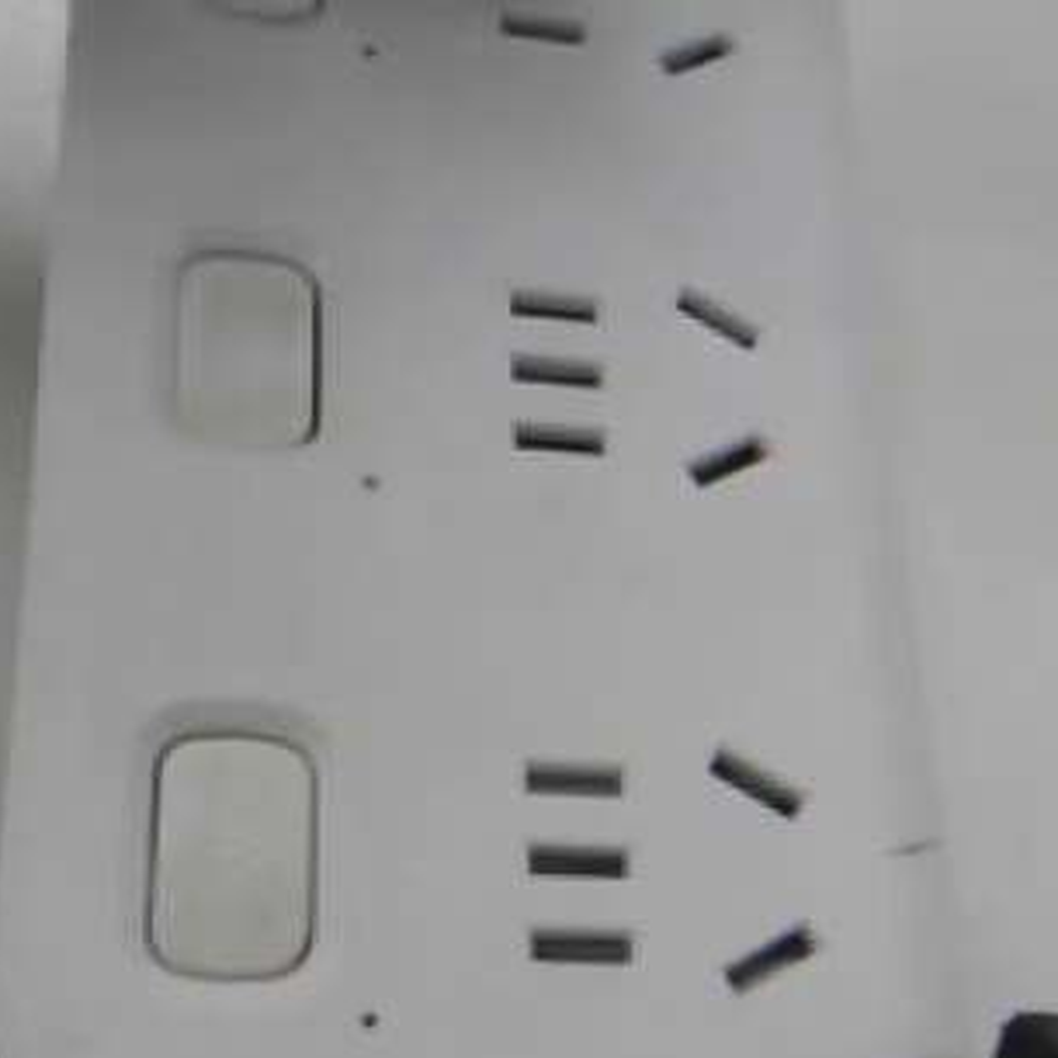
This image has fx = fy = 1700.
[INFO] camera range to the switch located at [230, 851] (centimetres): 11
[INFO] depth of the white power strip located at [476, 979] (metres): 0.11
